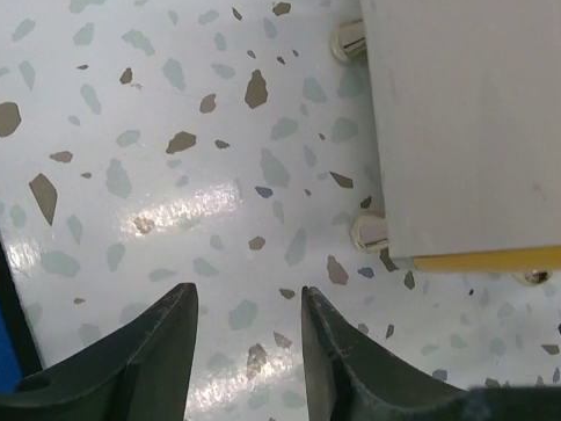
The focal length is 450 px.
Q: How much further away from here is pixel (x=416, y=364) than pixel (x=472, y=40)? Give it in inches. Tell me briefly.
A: Around 5 in, I think.
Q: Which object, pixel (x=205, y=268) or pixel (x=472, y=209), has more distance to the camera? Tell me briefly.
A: Pixel (x=205, y=268) is more distant.
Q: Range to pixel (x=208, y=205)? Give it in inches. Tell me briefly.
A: About 10 in.
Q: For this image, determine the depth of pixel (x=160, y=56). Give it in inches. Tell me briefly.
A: I'd estimate 10 in.
